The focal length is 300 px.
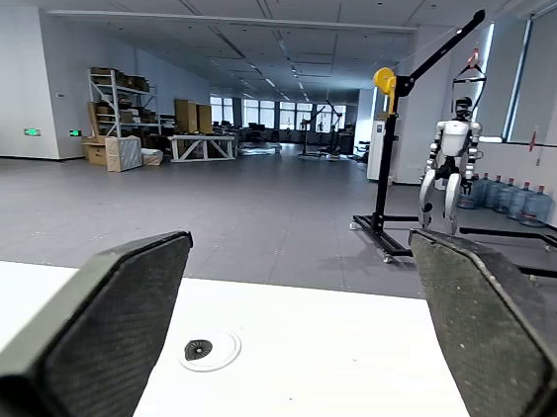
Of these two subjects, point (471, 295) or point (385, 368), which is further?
point (385, 368)

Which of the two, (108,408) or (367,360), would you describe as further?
(367,360)

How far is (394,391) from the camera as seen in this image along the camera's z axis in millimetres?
255

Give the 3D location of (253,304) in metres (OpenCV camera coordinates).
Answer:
(-0.031, 0.124, 0.382)

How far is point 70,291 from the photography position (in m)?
0.06

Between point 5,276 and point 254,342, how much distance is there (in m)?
0.38

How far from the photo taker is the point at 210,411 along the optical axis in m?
0.24

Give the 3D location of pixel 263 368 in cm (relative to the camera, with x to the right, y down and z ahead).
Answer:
(-1.4, 15.2, 28.0)

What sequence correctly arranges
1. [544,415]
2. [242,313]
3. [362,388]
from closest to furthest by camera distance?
[544,415], [362,388], [242,313]

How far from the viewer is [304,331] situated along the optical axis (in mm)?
333

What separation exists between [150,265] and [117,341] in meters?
0.02

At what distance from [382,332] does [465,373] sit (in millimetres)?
295

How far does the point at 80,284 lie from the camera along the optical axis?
2.46 inches

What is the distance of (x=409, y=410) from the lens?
23.8 cm

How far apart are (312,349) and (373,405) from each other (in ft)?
0.26

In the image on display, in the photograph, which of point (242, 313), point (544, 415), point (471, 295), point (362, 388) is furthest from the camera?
point (242, 313)

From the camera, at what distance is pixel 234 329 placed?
33.5 cm

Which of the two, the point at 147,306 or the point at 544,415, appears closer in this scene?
the point at 544,415

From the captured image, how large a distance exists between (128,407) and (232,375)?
0.757ft

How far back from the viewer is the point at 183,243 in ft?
0.31

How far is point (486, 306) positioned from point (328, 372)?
25.5 cm

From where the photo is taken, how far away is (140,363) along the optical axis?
0.07 meters

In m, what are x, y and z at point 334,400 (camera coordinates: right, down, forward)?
(0.048, 0.164, 0.246)
